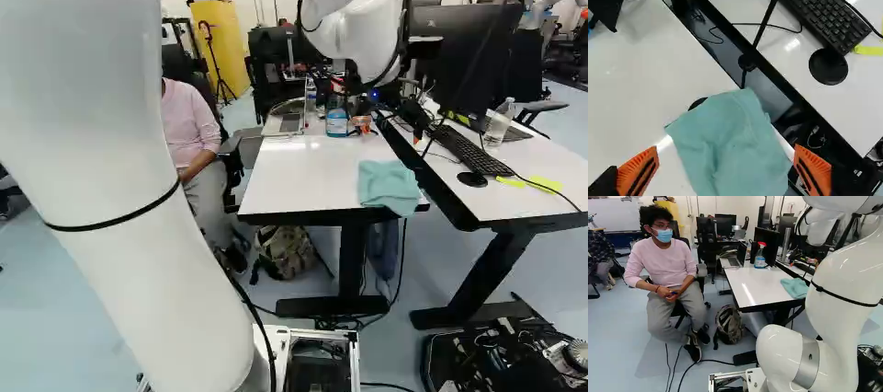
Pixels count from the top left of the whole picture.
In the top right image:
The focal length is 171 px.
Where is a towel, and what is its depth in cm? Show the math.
Pixel: (730, 155)
Opposite edges: (689, 181), (777, 138)
Size in pixels = √((777 − 689)² + (181 − 138)²) = 98 px
True size ≈ 19.1 cm
Distance = focal length × true size / size in pixels = 171 × 19.1 / 98 = 33.3 cm
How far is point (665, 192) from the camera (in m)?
0.331
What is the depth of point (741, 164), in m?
0.317
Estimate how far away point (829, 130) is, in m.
0.372
